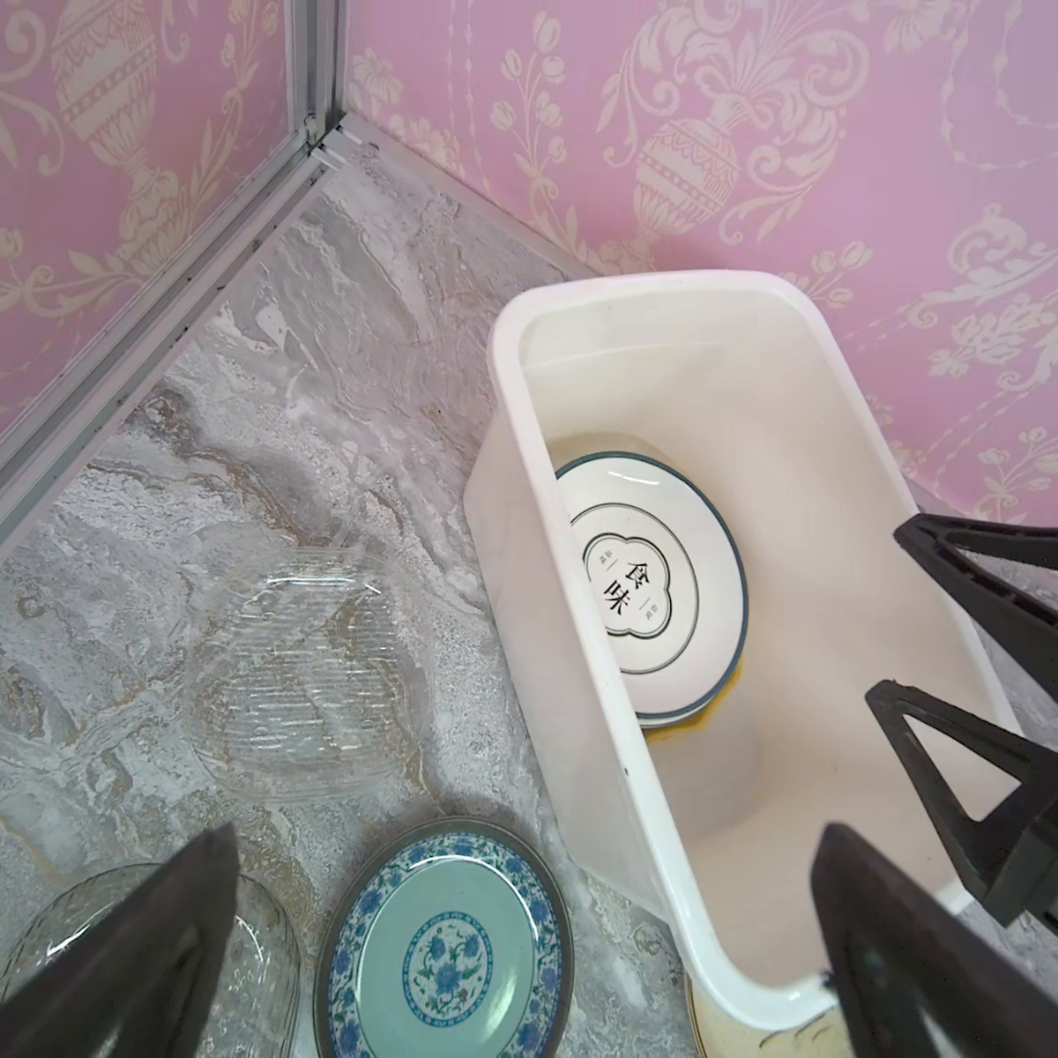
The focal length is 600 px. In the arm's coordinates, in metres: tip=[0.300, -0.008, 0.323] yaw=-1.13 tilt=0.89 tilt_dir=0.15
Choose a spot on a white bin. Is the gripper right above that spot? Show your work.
White bin: pixel (693, 368)
Spot straight below the gripper: (350, 792)
Error right in the image ≈ 0.199 m
Error up in the image ≈ 0.256 m
Image right, in the arm's axes = (cos(yaw), sin(yaw)) = (cos(-1.13), sin(-1.13)) = (0.427, -0.904)
Image up, in the arm's axes = (-sin(yaw), cos(yaw)) = (0.904, 0.427)
Move = error right × image right + error up × image up = 0.199 × (0.427, -0.904) + 0.256 × (0.904, 0.427) = (0.316, -0.071) m
Target = tip + move = (0.300, -0.008) + (0.316, -0.071) = (0.616, -0.079) m
Length of the move = √(0.316² + (-0.071)²) = 0.324 m
Lined up (within 0.02 m)? 0.324 ≥ 0.02, so no
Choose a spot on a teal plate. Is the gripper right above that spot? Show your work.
Teal plate: pixel (446, 967)
Spot straight below the gripper: (350, 792)
Error right in the image ≈ 0.064 m
Error up in the image ≈ -0.091 m
Image right, in the arm's axes = (cos(yaw), sin(yaw)) = (cos(-1.13), sin(-1.13)) = (0.427, -0.904)
Image up, in the arm's axes = (-sin(yaw), cos(yaw)) = (0.904, 0.427)
Move = error right × image right + error up × image up = 0.064 × (0.427, -0.904) + (-0.091) × (0.904, 0.427) = (-0.055, -0.097) m
Target = tip + move = (0.300, -0.008) + (-0.055, -0.097) = (0.245, -0.105) m
Length of the move = √((-0.055)² + (-0.097)²) = 0.112 m
Lined up (within 0.02 m)? 0.112 ≥ 0.02, so no
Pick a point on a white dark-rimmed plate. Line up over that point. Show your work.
White dark-rimmed plate: pixel (664, 567)
Spot straight below the gripper: (350, 792)
Error right in the image ≈ 0.207 m
Error up in the image ≈ 0.141 m
Image right, in the arm's axes = (cos(yaw), sin(yaw)) = (cos(-1.13), sin(-1.13)) = (0.427, -0.904)
Image up, in the arm's axes = (-sin(yaw), cos(yaw)) = (0.904, 0.427)
Move = error right × image right + error up × image up = 0.207 × (0.427, -0.904) + 0.141 × (0.904, 0.427) = (0.216, -0.127) m
Target = tip + move = (0.300, -0.008) + (0.216, -0.127) = (0.516, -0.135) m
Length of the move = √(0.216² + (-0.127)²) = 0.251 m
Already lined up (within 0.02 m)? 0.251 ≥ 0.02, so no
